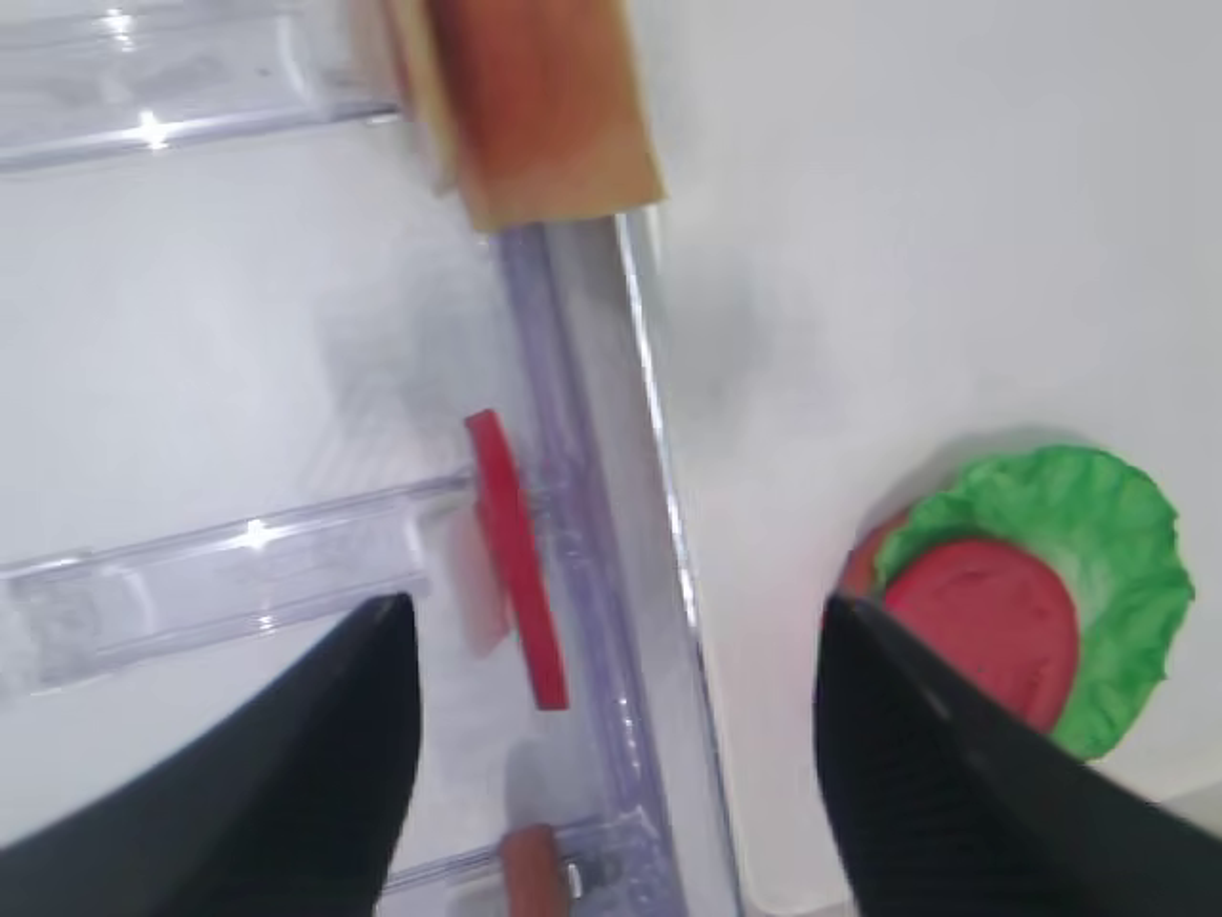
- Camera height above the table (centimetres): 27.9
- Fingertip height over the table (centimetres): 16.9
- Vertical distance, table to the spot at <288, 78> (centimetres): 0.0
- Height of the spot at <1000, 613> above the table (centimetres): 2.6
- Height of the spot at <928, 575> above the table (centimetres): 2.2
